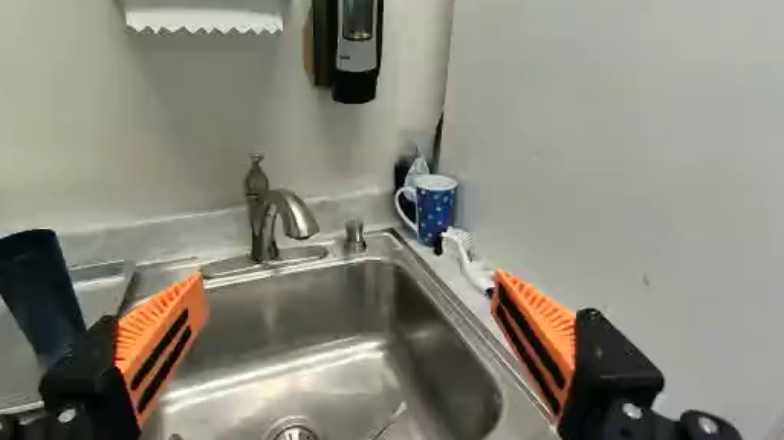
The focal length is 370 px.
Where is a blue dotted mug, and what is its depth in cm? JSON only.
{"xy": [434, 191], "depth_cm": 75.0}
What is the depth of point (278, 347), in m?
0.761
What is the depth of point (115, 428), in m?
0.115
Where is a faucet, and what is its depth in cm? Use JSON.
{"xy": [268, 202], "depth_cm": 61.9}
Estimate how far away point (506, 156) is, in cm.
63.5
